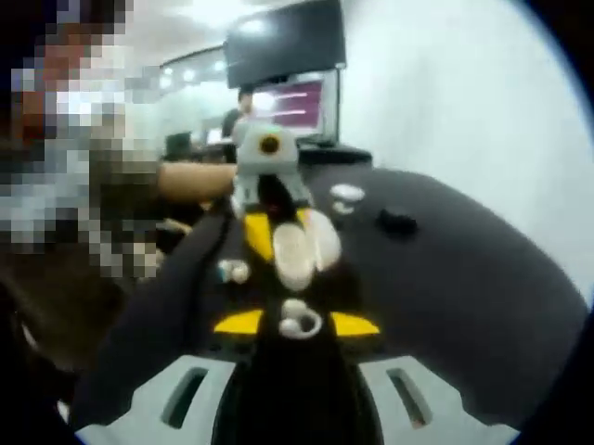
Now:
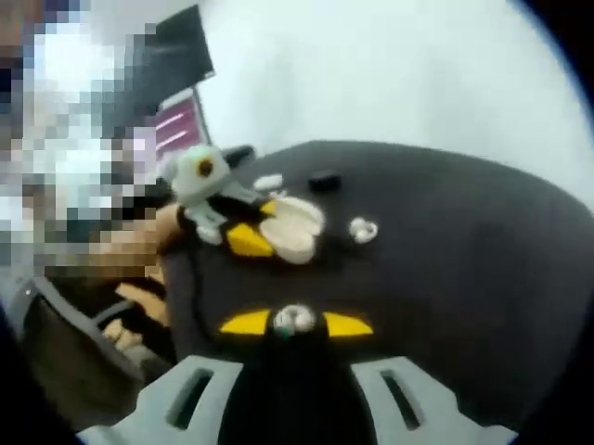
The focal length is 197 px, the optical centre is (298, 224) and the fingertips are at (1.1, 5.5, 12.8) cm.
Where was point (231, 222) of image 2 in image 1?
[259, 207]
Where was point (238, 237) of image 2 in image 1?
[251, 224]
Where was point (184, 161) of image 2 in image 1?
[253, 129]
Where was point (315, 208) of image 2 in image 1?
[338, 240]
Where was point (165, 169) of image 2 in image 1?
[239, 130]
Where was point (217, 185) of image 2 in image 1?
[274, 167]
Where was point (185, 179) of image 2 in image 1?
[246, 146]
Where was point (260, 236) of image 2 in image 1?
[269, 236]
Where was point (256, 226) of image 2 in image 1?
[274, 225]
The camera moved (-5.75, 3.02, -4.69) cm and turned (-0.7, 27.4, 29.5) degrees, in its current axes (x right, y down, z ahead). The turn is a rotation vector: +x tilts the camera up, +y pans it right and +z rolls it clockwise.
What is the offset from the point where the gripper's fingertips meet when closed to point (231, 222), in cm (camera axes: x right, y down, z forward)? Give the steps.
Same point in image 1: (259, 207)
Lens distortion: small
With the camera's turn undone = (259, 207) rotated by (0.7, -27.4, -29.5) degrees = (140, 255)
Disparity in x = 140 - 231 = -91 px
Pixels from centre = 140 - 298 = -158 px
Depth = (focal length * move right - pixels from centre * move ahead) / disparity = (197 * (-5.75) - (-158) * (-4.69)) / (-91) = (-1132.75 - 741.02) / (-91) = -1873.77 / (-91) = 20.6 cm
Right of the camera: about -7.2 cm
Down from the camera: about -0.3 cm
From the fingertips = (right, down, depth) - fingertips = (-7.2, -0.3, 20.6) - (1.1, 5.5, 12.8) = (-8.3, -5.8, 7.8) cm
Between the fingers? no
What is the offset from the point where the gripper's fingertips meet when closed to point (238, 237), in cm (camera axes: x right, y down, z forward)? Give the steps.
Same point in image 1: (251, 224)
Lens distortion: small
With the camera's turn undone = (251, 224) rotated by (0.7, -27.4, -29.5) degrees = (141, 279)
Disparity in x = 141 - 238 = -97 px
Pixels from centre = 141 - 298 = -157 px
Depth = (focal length * move right - pixels from centre * move ahead) / disparity = (197 * (-5.75) - (-157) * (-4.69)) / (-97) = (-1132.75 - 736.33) / (-97) = -1869.08 / (-97) = 19.3 cm
Right of the camera: about -6.1 cm
Down from the camera: about 1.3 cm
From the fingertips = (right, down, depth) - fingertips = (-6.1, 1.3, 19.3) - (1.1, 5.5, 12.8) = (-7.2, -4.2, 6.5) cm
Between the fingers? no
